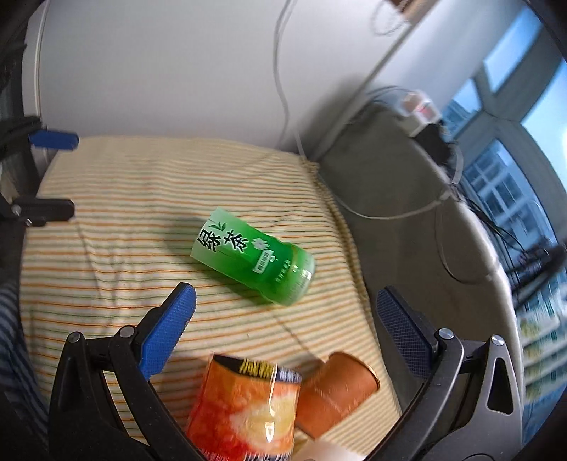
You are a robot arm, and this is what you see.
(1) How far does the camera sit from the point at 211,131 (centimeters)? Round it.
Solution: about 36 cm
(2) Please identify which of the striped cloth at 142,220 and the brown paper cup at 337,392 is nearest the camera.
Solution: the brown paper cup
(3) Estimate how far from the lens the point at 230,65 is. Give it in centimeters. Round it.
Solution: about 27 cm
